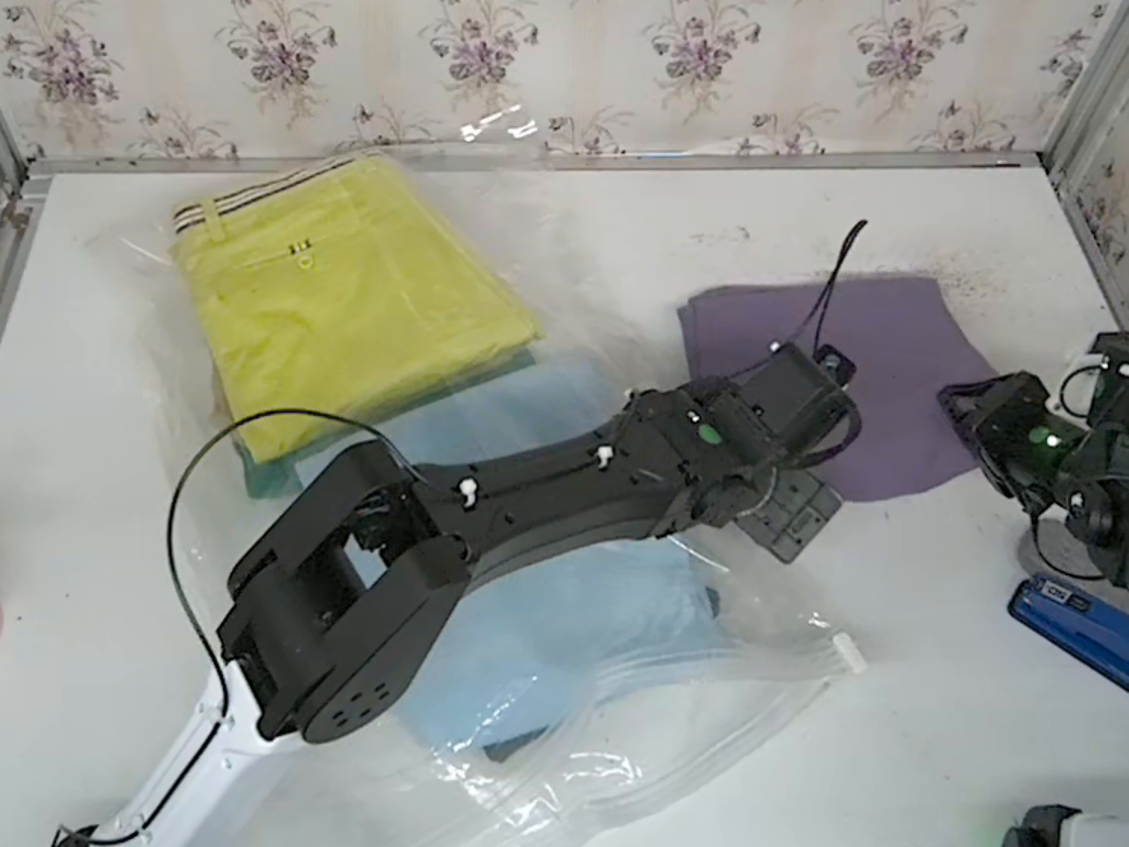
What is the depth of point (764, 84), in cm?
119.8
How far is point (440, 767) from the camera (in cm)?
81.9
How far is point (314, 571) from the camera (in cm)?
55.8
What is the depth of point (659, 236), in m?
1.170
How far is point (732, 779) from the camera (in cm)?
80.9
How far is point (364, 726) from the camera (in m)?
0.569
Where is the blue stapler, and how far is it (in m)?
(1113, 648), 0.871 m
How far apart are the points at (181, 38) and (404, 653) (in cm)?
80.3
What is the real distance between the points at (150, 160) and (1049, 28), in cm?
98.1
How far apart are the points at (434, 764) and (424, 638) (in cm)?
35.4
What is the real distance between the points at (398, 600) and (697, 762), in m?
0.418
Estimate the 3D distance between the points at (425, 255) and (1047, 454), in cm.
52.6
